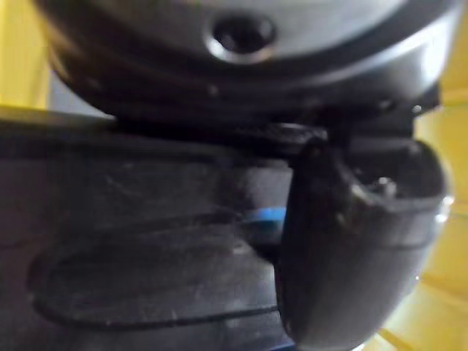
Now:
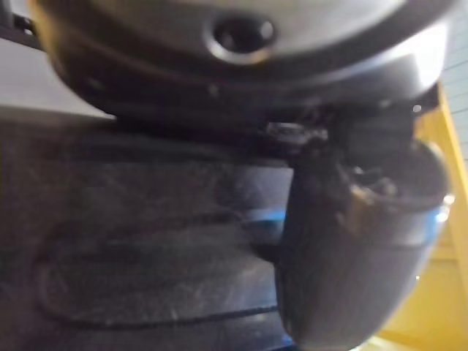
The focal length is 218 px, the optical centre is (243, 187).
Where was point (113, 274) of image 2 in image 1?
moved
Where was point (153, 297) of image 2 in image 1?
moved
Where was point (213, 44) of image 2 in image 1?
moved
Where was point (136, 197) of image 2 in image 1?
moved
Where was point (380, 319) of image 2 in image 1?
on the gripper
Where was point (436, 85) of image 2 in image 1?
on the gripper
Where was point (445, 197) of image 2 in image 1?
on the gripper
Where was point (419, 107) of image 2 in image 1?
on the gripper
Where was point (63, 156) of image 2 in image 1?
on the gripper
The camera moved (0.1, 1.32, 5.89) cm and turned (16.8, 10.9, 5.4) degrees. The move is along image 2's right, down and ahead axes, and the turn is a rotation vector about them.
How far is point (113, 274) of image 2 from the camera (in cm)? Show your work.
In image 1: it moved, so can't triangulate
Depth ≈ 7.4 cm
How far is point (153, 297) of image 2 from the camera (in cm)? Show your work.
In image 1: it moved, so can't triangulate
Depth ≈ 7.8 cm
